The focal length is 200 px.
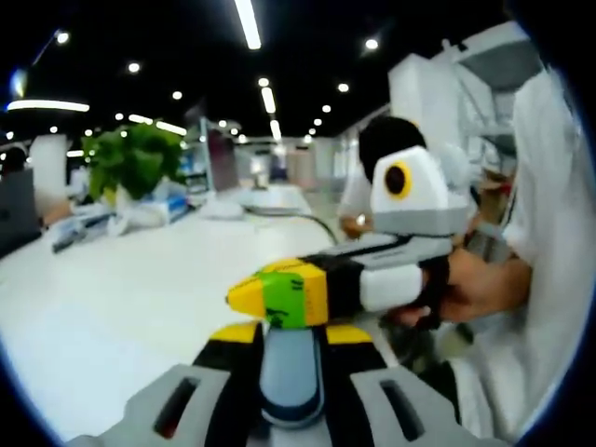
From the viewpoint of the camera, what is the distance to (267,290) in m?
0.083

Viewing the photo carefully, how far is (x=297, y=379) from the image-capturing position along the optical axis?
63 millimetres

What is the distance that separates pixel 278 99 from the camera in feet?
13.005

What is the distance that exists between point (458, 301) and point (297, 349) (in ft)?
0.436

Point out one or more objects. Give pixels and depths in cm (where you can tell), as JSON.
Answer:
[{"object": "broad white tabletop", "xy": [112, 298]}, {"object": "leafy green potted plant", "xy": [135, 160], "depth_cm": 30.0}]

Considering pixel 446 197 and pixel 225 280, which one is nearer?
pixel 446 197

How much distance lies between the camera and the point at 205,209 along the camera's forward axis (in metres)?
0.421

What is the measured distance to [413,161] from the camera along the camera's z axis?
117 mm

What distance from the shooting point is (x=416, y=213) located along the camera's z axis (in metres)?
0.120

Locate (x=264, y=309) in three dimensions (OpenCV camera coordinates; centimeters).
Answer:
(-1.4, 3.5, 8.3)

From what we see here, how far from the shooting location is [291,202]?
0.634m

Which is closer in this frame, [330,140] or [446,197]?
[446,197]

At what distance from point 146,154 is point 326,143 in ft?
19.618

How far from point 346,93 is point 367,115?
1.180 m

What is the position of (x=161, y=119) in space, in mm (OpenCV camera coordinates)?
(-3608, -2983, 3787)

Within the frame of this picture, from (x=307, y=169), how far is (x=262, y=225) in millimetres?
6011

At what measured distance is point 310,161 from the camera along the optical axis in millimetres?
5994

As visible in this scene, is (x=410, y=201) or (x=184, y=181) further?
(x=184, y=181)
